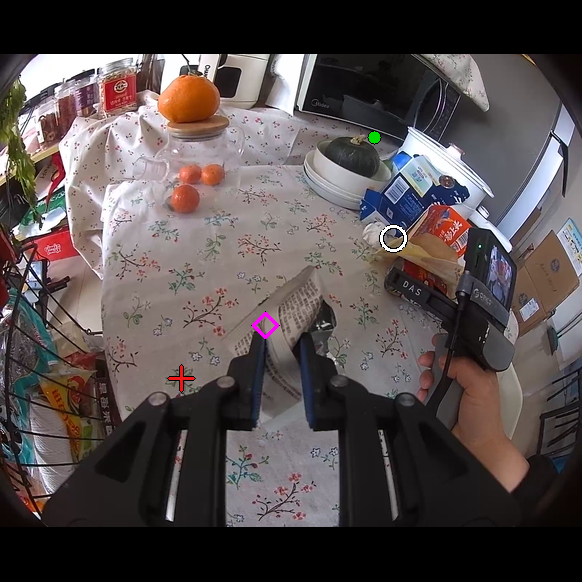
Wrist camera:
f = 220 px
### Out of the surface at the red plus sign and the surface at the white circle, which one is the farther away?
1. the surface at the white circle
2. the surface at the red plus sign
1

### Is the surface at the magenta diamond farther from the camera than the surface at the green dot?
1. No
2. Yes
1

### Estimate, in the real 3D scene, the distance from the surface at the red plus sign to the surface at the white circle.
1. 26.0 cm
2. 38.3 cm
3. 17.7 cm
2

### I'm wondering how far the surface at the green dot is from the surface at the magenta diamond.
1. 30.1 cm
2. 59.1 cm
2

